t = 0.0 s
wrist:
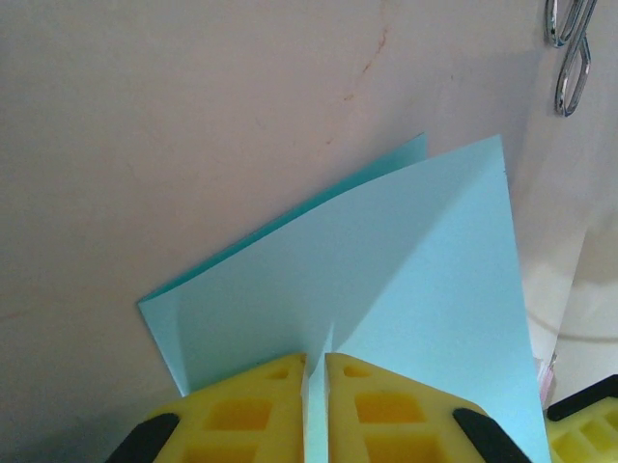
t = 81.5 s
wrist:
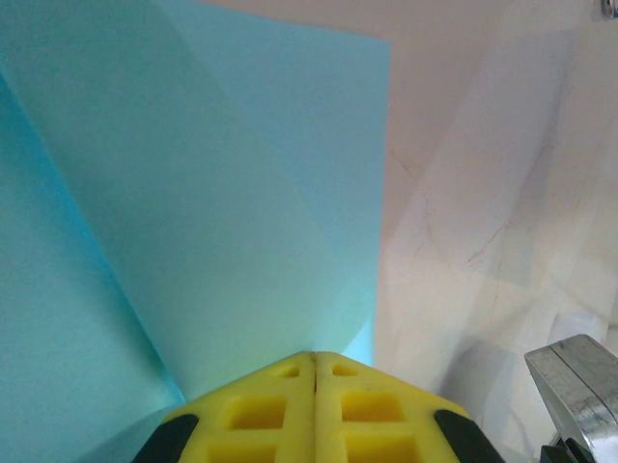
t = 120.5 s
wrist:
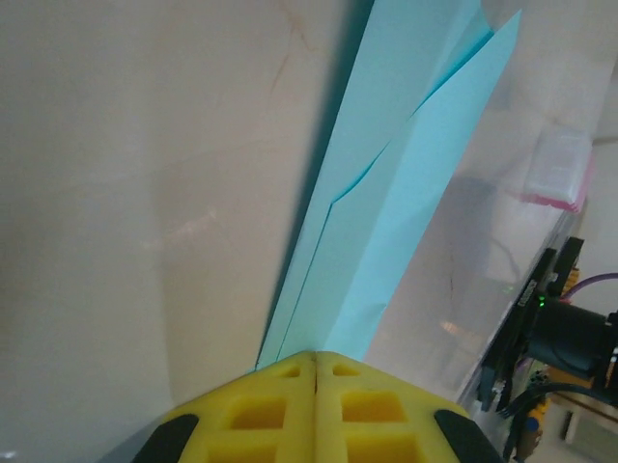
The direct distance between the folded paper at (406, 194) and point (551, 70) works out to 15.9 centimetres.
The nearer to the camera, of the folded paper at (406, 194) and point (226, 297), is point (226, 297).
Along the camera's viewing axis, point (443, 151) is 11.8 centimetres out.
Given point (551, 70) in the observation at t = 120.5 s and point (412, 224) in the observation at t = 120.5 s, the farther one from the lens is point (551, 70) in the observation at t = 120.5 s.
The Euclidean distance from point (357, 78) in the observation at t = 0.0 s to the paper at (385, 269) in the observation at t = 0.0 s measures 5.0 centimetres.
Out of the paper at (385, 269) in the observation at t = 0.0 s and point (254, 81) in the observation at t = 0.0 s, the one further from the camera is the paper at (385, 269) in the observation at t = 0.0 s.
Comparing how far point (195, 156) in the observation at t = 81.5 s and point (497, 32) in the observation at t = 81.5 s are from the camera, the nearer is point (195, 156) in the observation at t = 81.5 s.
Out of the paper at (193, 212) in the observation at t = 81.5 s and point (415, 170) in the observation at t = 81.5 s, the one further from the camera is point (415, 170) in the observation at t = 81.5 s.
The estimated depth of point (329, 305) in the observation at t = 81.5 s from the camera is 9.6 centimetres.
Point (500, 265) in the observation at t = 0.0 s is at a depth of 12.1 centimetres.
